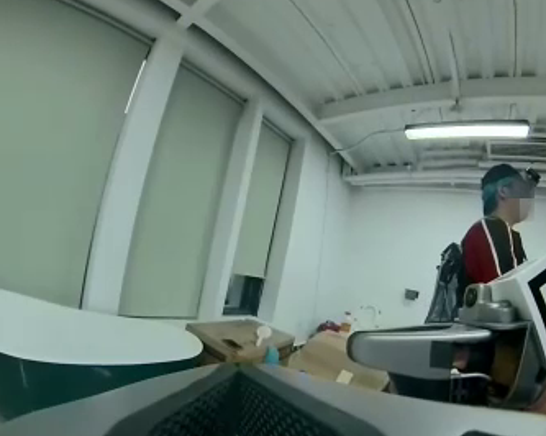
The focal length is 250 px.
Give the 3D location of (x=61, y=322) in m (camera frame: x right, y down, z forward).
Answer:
(-1.144, 0.563, 0.982)

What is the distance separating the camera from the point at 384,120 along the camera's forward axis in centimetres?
271.0

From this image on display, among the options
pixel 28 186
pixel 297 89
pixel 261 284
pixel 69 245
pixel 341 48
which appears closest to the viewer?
pixel 28 186

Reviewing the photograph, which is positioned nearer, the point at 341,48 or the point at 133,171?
the point at 133,171

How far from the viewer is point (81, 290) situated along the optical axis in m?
1.256

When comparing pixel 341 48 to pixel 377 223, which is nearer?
pixel 341 48

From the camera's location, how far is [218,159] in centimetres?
215.5

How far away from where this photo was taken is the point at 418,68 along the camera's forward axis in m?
1.906

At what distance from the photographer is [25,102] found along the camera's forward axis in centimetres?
95.7

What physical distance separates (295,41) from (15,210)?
2375 millimetres

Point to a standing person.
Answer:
[500,235]

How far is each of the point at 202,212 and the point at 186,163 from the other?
1.426 ft

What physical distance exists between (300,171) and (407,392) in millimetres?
2739

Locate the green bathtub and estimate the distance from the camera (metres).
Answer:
(63, 351), 0.913 metres

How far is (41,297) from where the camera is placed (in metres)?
1.057

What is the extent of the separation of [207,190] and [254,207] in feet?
2.023

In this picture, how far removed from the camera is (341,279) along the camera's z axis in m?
3.607

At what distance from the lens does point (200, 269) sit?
2.039 m

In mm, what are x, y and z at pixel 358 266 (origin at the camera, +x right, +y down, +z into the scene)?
(1250, 686, 3539)
